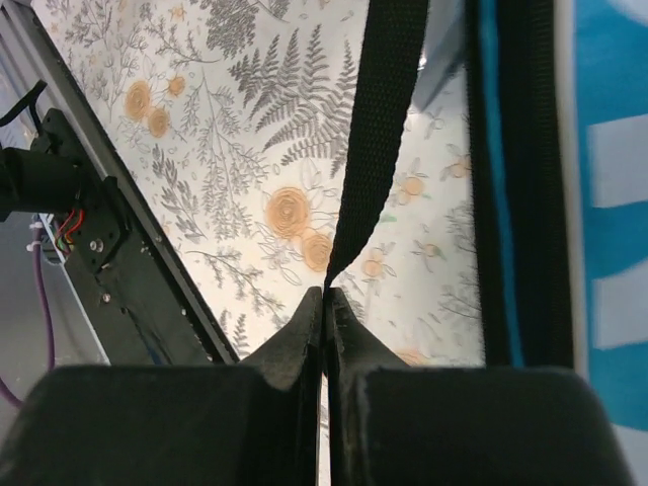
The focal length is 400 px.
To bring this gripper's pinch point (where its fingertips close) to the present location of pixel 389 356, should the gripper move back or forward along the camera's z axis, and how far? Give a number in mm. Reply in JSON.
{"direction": "back", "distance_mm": 65}

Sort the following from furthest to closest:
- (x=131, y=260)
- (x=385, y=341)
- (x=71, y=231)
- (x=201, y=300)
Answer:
(x=71, y=231) → (x=131, y=260) → (x=201, y=300) → (x=385, y=341)

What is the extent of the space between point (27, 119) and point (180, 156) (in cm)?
28.6

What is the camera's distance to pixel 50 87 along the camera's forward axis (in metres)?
0.46

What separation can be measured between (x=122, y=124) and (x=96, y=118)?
49 mm

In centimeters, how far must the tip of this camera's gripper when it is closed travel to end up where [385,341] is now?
13.1

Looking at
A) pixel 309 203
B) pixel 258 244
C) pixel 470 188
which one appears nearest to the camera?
pixel 470 188

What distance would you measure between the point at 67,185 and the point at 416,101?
357 millimetres

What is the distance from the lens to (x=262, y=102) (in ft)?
1.04

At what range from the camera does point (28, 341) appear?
0.48 metres

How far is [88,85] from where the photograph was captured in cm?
43.1

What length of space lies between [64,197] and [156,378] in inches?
17.83

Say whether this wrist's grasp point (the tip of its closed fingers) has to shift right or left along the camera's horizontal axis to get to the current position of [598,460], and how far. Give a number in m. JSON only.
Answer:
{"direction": "right", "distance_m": 0.022}

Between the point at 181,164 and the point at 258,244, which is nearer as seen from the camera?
the point at 258,244

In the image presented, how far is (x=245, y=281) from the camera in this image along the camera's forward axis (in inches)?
12.75

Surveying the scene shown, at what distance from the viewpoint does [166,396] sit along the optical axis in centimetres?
3.2

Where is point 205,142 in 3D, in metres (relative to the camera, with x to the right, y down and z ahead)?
(-0.108, -0.092, 0.346)

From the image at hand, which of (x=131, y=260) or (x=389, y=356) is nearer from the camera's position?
(x=389, y=356)

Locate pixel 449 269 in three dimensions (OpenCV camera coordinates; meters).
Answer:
(0.075, 0.014, 0.246)

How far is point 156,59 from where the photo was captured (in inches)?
14.86

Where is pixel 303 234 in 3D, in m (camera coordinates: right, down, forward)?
(-0.018, -0.010, 0.297)

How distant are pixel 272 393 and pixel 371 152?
0.08m

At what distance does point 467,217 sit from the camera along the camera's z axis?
24.1 cm

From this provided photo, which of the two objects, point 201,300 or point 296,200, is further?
point 201,300

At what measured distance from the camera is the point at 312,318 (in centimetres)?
11.0

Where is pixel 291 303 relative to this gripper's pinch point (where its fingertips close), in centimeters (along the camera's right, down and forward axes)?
(-2.6, 2.3, 15.3)

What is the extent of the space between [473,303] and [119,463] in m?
0.23
